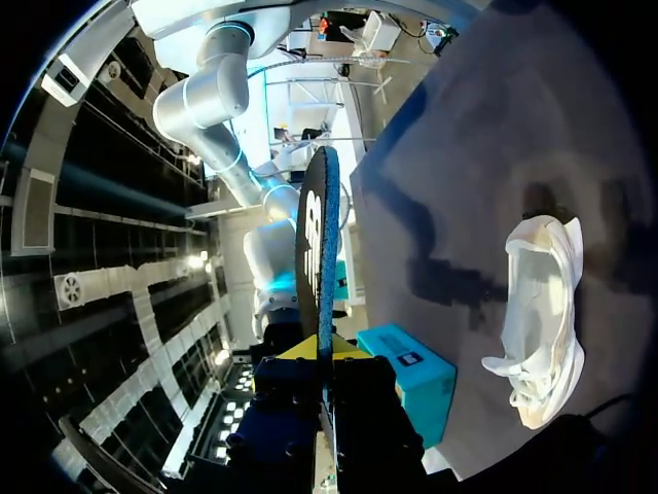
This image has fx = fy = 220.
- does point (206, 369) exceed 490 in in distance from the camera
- no
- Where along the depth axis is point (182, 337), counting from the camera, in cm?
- Roughly 514.4 cm from the viewpoint.
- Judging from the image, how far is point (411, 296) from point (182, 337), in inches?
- ~272.7 in
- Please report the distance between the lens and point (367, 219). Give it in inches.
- The camera is 34.2 in from point (367, 219).
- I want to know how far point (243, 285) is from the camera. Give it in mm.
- It's about 7279 mm away.
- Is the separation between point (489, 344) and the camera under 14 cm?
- no
